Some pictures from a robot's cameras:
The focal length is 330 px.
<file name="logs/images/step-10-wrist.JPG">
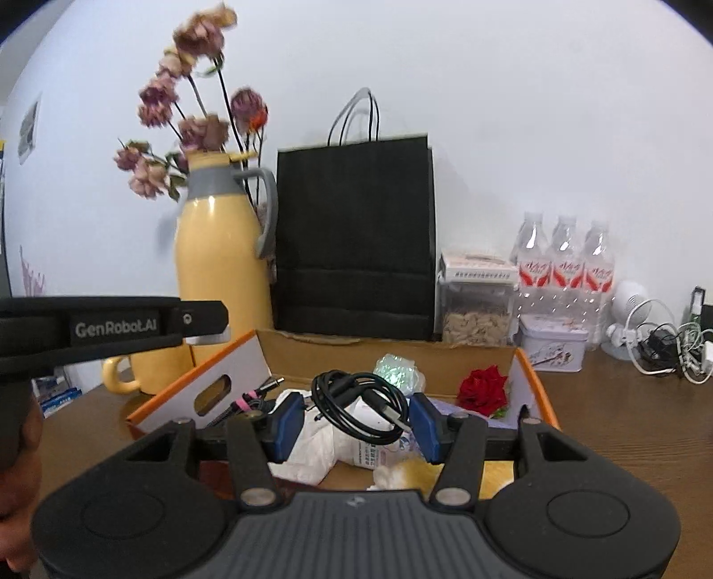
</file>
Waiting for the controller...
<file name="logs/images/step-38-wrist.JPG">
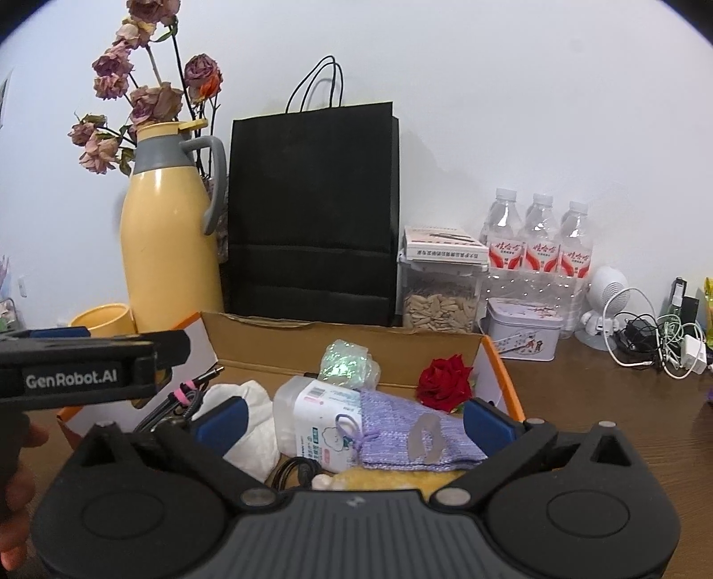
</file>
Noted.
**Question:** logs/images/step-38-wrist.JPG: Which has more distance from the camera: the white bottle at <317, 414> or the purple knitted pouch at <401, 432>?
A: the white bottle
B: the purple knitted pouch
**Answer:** A

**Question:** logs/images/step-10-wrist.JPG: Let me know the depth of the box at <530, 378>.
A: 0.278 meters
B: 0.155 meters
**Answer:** A

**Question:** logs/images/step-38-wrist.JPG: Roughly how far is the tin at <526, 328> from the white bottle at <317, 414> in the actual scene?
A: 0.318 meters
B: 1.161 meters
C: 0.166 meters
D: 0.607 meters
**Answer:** A

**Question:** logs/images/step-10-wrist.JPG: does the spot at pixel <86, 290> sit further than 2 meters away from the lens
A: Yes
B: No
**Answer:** B

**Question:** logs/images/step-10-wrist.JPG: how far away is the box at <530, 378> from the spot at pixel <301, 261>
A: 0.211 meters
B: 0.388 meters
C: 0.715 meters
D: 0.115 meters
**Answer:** B

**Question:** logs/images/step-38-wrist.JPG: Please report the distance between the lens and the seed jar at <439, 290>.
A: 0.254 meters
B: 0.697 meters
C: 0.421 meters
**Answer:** C

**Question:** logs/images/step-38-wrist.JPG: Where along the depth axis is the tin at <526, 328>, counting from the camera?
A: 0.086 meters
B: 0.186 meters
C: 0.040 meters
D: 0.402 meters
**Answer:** D

